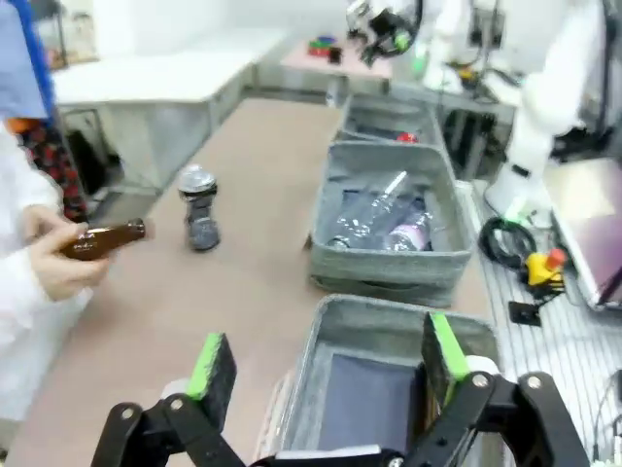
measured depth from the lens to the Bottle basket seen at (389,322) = 40 centimetres
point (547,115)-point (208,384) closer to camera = Point (208,384)
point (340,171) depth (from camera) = 67 centimetres
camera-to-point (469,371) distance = 10 centimetres
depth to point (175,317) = 45 centimetres
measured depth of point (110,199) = 199 centimetres
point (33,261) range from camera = 30 centimetres
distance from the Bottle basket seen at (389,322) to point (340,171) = 36 centimetres
